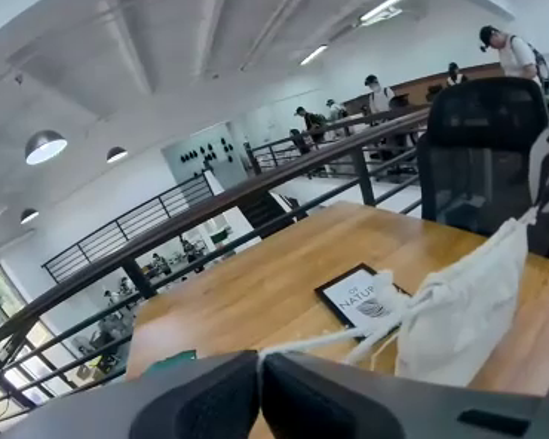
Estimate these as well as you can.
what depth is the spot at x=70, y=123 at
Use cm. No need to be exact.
360 cm
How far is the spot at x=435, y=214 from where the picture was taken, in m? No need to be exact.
0.66 m
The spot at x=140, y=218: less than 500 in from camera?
yes
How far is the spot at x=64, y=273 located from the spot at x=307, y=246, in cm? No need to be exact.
735 cm
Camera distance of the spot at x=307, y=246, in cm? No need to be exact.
76 cm
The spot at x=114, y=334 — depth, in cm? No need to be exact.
456 cm
